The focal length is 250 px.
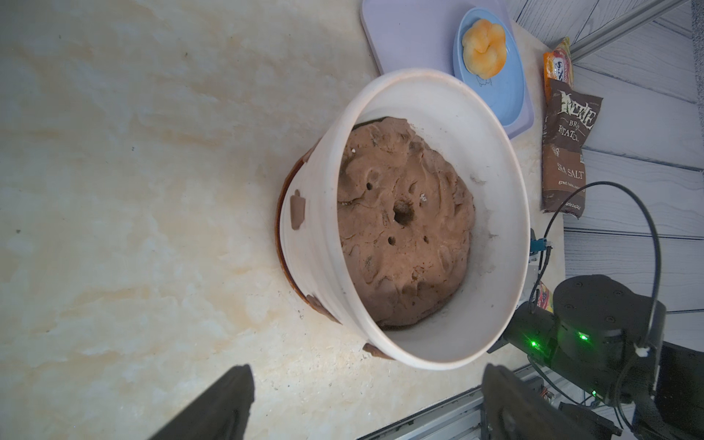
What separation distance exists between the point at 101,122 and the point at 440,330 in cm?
34.0

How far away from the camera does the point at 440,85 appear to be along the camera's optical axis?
0.182 metres

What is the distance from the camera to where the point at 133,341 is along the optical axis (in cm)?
21.7

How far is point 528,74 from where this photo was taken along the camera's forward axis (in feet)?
1.832

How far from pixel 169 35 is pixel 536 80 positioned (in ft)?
2.310

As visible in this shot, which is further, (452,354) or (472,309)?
(472,309)

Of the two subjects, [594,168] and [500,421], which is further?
[594,168]

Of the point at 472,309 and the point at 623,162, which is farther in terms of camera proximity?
the point at 623,162

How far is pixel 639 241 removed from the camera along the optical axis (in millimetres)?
618

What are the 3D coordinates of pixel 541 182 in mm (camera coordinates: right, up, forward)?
(419, 105, 566)

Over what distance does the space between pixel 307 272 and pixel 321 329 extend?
0.498 ft

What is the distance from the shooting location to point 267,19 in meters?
0.282

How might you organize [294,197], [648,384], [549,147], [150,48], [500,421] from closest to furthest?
1. [500,421]
2. [294,197]
3. [648,384]
4. [150,48]
5. [549,147]

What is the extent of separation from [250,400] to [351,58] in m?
0.372

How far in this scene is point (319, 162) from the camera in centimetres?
14.5

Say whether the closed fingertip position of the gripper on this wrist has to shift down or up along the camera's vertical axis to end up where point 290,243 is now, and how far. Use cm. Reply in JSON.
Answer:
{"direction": "up", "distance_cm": 4.0}

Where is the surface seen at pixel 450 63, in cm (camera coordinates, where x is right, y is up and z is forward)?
(15.9, 27.2, 42.7)

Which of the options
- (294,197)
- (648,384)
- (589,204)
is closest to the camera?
(294,197)

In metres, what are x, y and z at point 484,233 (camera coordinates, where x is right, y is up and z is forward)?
(0.129, -0.002, 0.252)

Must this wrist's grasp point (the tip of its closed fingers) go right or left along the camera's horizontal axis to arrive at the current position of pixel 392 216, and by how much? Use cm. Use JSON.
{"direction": "right", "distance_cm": 3.0}

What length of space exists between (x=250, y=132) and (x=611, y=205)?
0.808 m

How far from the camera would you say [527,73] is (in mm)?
556

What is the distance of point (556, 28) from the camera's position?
22.77 inches

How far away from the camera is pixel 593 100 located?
57.8cm

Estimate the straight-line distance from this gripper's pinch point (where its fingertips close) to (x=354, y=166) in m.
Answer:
0.141

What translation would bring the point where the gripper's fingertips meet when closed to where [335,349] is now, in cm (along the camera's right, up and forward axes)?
(-3.0, -9.1, 21.7)

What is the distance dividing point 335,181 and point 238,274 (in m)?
0.183
